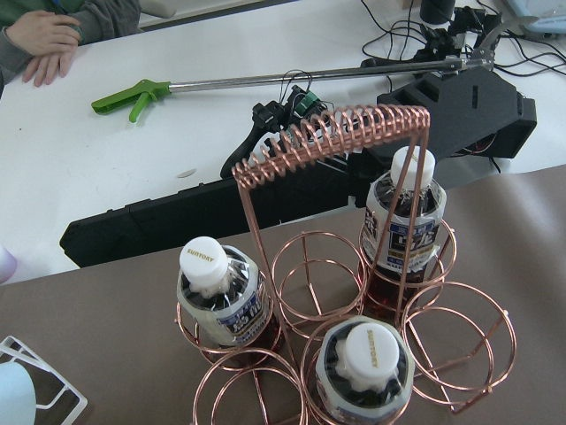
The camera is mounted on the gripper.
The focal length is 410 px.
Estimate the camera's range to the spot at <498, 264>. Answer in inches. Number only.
18.9

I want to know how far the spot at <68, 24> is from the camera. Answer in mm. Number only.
993

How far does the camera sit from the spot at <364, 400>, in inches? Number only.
9.8

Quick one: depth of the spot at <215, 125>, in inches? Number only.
31.5

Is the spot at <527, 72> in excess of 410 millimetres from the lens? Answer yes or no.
Yes.

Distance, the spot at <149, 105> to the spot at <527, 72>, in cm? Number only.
76.2

